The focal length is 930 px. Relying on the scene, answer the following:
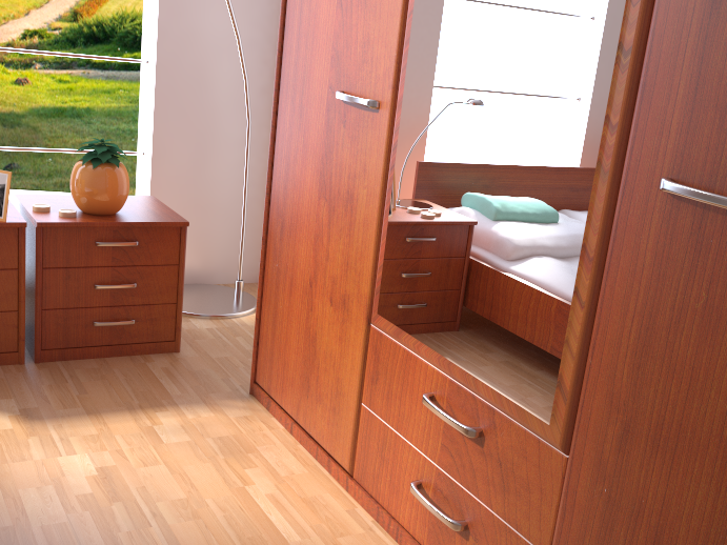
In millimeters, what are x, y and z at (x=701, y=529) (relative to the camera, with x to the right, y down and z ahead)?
(473, 360, 1280)

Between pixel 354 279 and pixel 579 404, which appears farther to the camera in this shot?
pixel 354 279

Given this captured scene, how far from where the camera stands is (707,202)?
1.23 meters

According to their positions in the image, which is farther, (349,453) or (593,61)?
(349,453)

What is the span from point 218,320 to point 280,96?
1.10 m

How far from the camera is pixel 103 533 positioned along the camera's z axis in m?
1.93

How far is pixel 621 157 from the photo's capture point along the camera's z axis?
4.62ft

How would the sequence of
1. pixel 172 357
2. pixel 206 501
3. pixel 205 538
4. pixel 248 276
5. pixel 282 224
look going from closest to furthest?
pixel 205 538
pixel 206 501
pixel 282 224
pixel 172 357
pixel 248 276

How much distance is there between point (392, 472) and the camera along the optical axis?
204 centimetres

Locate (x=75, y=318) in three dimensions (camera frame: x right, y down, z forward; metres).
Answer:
(-0.85, 0.14, 2.79)

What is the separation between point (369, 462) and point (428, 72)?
883 mm

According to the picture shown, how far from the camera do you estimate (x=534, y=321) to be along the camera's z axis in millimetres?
1577

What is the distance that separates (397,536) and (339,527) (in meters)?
0.13

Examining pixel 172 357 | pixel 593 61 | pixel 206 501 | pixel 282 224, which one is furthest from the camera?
pixel 172 357

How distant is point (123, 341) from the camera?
9.46 ft

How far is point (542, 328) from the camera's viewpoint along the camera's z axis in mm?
1561

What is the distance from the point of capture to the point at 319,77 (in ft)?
7.45

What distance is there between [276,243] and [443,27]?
917 mm

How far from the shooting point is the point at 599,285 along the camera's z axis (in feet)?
4.79

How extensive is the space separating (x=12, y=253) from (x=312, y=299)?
0.92 meters

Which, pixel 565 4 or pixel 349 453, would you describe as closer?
pixel 565 4

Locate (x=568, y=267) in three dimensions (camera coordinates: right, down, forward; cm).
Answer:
(33, -1, 150)

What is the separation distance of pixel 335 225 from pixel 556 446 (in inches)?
34.5
